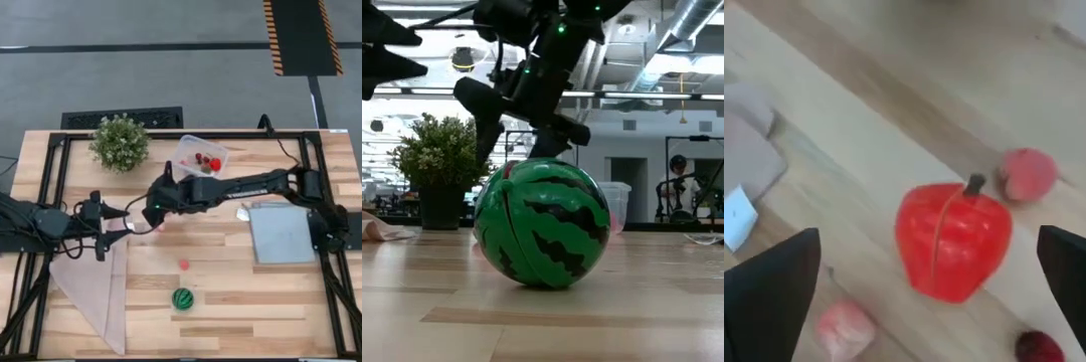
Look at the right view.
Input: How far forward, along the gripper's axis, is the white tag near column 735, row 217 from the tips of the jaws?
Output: 3.4 inches
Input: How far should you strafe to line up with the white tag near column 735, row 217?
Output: left 4.5 inches
